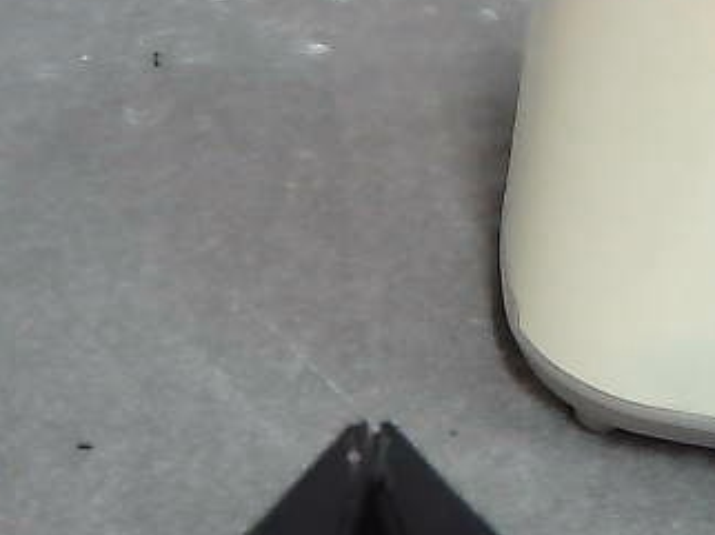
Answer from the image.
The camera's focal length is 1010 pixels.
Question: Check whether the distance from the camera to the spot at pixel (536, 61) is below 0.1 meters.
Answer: no

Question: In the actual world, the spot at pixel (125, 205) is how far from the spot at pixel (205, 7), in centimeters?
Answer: Around 18.8 centimeters, point to point.

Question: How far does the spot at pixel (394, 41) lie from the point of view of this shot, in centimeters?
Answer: Around 49.7 centimeters.

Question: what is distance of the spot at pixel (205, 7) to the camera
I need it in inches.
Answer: Roughly 20.7 inches.

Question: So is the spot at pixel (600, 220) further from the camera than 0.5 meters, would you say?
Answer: no

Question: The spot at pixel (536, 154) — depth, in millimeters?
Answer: About 256 millimeters.

